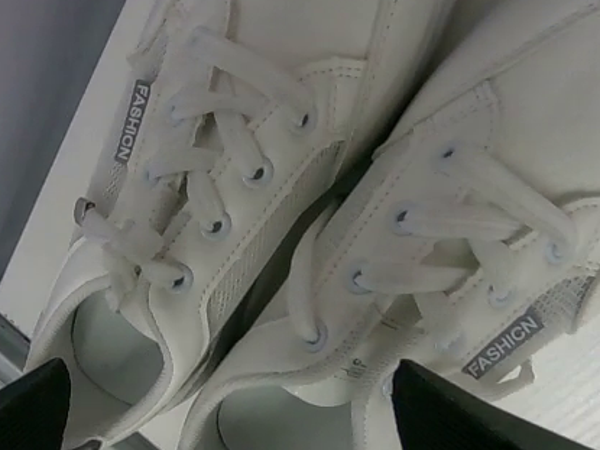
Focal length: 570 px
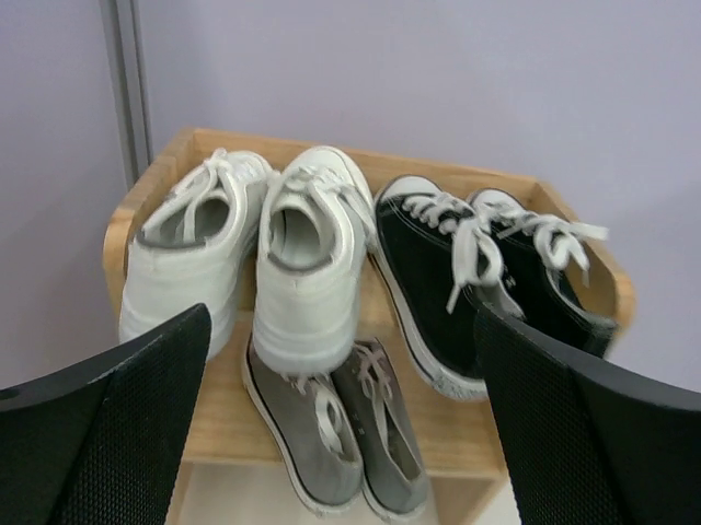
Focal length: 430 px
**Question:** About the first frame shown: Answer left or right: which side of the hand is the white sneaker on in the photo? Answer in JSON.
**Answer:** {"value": "right"}

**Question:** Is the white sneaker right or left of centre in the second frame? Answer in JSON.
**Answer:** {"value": "left"}

